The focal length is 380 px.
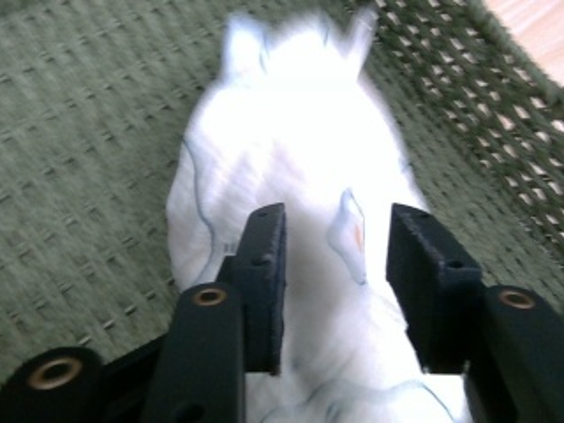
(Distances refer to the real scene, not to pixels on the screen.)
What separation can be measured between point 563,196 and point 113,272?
8.84 inches

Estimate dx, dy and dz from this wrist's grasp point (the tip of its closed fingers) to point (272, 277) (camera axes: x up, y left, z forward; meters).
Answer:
(-0.006, 0.018, -0.036)

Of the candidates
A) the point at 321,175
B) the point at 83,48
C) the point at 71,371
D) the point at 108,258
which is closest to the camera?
the point at 71,371

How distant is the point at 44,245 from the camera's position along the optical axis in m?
0.183

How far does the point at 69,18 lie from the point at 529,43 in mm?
283

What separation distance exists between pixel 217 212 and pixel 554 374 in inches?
5.20

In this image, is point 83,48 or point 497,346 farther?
point 83,48

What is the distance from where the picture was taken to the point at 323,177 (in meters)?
0.163

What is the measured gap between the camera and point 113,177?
0.194m

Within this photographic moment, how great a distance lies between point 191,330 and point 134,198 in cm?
14.6

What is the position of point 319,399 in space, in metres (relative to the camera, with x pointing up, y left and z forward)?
(-0.062, -0.013, 0.125)

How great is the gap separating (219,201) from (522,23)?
0.244m

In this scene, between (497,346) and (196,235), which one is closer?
(497,346)

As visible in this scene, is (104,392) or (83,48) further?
(83,48)

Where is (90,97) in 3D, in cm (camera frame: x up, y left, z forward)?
(5.9, 9.8, 20.2)

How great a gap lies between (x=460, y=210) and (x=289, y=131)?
0.368 feet

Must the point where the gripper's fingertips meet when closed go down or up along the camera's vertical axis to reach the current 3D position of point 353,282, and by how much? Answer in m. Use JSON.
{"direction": "down", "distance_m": 0.019}

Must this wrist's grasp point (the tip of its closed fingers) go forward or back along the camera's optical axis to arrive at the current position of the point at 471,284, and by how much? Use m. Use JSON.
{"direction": "back", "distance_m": 0.041}

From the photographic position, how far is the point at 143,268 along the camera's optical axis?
7.32 inches

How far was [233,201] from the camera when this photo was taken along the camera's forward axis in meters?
0.162

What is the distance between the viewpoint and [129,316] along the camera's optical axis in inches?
7.10

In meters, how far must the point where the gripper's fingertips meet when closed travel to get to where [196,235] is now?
0.076

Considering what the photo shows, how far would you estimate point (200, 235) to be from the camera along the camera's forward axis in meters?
0.166

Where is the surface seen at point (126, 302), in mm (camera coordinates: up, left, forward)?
(-42, 72, 182)

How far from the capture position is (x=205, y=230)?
16.5cm

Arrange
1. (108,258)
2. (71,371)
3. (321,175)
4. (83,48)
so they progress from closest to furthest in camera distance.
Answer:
(71,371) < (321,175) < (108,258) < (83,48)

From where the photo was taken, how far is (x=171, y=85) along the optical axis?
20.8cm
